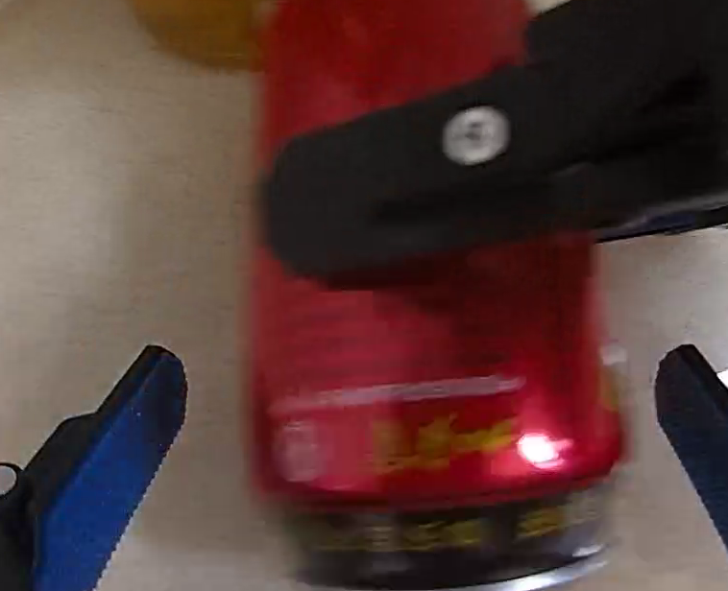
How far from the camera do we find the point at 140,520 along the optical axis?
11.9 cm

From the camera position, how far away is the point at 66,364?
0.129 meters

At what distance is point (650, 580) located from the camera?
0.116 m

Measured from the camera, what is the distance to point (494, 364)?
0.078m

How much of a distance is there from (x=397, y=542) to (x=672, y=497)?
81 millimetres

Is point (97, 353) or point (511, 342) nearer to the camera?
point (511, 342)

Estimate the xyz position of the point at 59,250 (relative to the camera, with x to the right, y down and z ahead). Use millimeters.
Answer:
(-78, -9, 137)

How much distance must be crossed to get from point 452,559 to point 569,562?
1.8cm

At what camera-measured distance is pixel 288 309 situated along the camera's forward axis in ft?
0.290

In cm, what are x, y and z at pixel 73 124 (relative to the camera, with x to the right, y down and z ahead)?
(-8.3, -4.5, 14.8)

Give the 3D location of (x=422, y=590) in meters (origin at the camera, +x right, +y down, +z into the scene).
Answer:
(0.007, 0.044, 0.080)

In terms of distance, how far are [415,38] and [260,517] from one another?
10.1 cm

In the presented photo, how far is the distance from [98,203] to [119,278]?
22mm

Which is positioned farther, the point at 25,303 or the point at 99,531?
the point at 25,303

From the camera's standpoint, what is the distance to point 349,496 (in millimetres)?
80

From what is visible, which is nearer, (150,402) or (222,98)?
(150,402)

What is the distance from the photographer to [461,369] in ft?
0.257

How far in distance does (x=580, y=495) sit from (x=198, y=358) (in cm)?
8.6

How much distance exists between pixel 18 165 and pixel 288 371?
0.369 ft

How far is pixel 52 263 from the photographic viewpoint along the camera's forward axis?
0.136 metres

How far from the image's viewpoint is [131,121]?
0.488 ft
